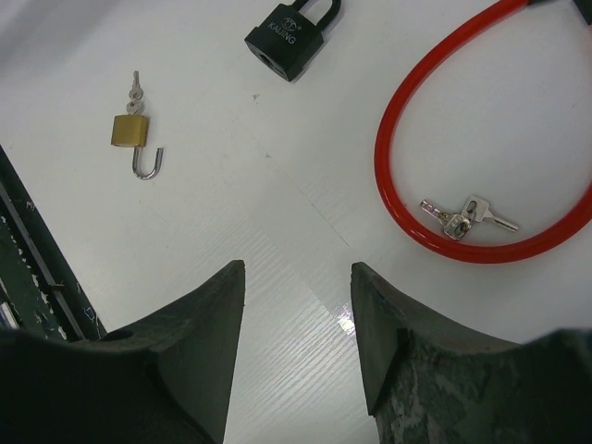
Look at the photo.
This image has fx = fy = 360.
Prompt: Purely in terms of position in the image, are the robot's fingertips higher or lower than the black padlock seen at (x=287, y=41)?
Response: lower

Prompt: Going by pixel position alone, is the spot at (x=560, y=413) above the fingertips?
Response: no

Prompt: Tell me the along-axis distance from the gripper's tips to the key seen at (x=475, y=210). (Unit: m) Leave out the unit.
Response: 0.101

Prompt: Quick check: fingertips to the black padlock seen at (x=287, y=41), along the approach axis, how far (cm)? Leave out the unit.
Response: 23.9

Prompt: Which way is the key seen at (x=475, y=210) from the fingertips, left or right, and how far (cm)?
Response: 13.3 right

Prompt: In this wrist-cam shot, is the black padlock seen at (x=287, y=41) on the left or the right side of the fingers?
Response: left

